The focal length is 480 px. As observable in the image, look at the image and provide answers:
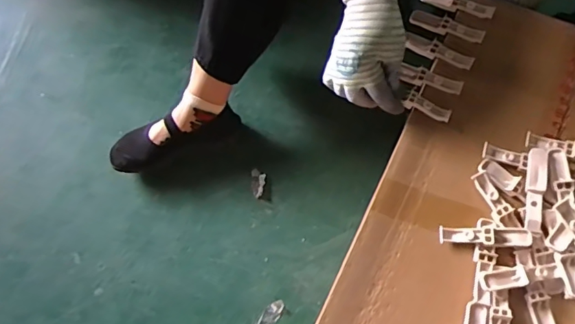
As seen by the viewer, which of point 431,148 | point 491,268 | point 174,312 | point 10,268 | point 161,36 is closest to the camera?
point 491,268

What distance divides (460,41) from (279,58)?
1.511 feet

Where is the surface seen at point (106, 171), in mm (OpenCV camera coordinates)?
(-361, 20, 974)

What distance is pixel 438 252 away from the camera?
54.9 centimetres

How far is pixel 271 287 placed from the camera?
34.81 inches

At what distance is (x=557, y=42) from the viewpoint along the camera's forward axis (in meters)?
0.643

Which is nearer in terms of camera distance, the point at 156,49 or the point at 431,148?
the point at 431,148

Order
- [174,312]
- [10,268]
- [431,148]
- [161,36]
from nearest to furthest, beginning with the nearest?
[431,148], [174,312], [10,268], [161,36]

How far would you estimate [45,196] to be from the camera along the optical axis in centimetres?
98.5

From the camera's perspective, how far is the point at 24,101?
3.570 feet

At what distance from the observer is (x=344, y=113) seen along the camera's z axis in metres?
0.953

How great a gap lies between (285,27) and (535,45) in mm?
510

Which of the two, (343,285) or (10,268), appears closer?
(343,285)

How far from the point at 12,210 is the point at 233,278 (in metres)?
0.492

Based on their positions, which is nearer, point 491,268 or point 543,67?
point 491,268

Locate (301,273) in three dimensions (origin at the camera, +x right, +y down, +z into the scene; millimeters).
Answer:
(27, 209, 890)

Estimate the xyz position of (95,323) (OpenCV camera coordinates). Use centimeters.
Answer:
(-35.5, 30.1, 89.4)

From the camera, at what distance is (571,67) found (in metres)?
0.632

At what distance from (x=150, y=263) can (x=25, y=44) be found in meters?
0.605

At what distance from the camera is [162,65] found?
3.581ft

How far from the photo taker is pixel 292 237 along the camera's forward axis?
91.6cm

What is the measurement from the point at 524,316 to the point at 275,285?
0.468 meters
